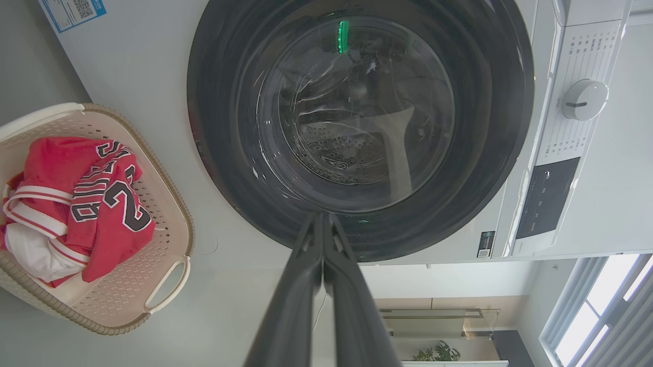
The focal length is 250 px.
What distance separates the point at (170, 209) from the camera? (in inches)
Maybe 14.8 inches.

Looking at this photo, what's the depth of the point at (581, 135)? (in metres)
It's about 0.302 metres away.

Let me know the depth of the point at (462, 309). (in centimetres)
286.5 centimetres from the camera.

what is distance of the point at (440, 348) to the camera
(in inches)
Roughly 114.5 inches from the viewpoint.

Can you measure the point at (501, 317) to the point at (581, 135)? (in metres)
Straight line: 3.547 metres.

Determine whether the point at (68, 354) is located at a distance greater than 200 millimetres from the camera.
Yes

